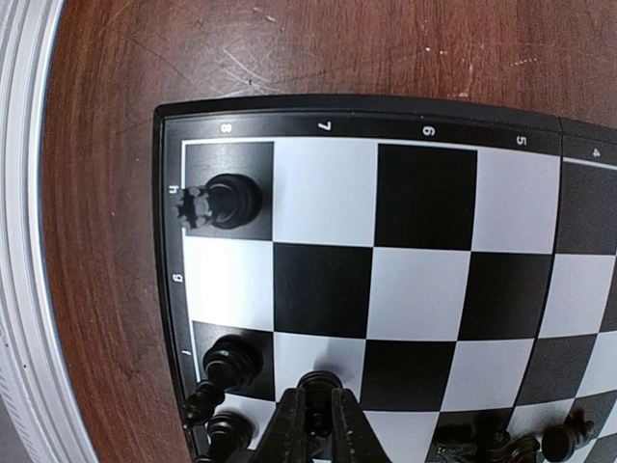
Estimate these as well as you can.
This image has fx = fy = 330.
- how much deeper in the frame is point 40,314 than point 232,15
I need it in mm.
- 41 millimeters
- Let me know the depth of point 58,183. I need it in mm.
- 132 millimeters
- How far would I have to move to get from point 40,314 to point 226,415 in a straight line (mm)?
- 140 millimeters
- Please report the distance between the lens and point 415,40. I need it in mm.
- 101 millimeters
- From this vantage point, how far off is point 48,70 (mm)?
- 124 millimeters
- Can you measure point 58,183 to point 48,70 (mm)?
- 66 millimeters
